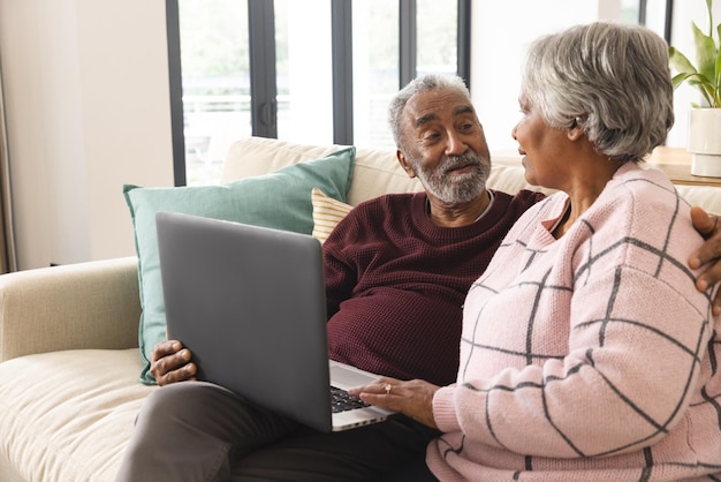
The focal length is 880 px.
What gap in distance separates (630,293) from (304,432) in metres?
0.65

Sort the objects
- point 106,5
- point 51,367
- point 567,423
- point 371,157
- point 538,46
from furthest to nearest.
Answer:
point 106,5, point 371,157, point 51,367, point 538,46, point 567,423

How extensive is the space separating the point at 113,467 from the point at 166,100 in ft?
7.69

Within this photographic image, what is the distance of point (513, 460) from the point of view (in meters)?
1.19

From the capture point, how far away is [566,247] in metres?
1.18

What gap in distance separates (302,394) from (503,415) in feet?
0.94

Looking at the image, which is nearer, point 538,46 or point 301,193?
point 538,46

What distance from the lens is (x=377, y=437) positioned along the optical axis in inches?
57.8

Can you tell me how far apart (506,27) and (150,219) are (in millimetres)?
3661

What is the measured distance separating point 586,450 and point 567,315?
0.18 metres

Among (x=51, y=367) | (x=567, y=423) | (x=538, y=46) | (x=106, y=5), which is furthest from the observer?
(x=106, y=5)

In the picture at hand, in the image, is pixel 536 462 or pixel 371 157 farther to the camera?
pixel 371 157

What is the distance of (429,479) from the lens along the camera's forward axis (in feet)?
4.62

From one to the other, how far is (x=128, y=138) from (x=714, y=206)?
246cm

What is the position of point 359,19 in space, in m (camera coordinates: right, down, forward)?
(0.00, -1.27, 5.00)

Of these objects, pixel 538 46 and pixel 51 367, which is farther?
pixel 51 367

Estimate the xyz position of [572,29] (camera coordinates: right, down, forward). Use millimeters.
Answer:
(305, -303, 1256)

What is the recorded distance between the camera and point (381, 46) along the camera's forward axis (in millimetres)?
5156

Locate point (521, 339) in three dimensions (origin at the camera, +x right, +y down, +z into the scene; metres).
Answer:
(0.22, 0.13, 1.20)

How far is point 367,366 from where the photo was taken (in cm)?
163

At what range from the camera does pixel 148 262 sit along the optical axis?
6.75 ft

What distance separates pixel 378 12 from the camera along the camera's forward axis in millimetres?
5113

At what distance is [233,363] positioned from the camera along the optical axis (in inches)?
54.7
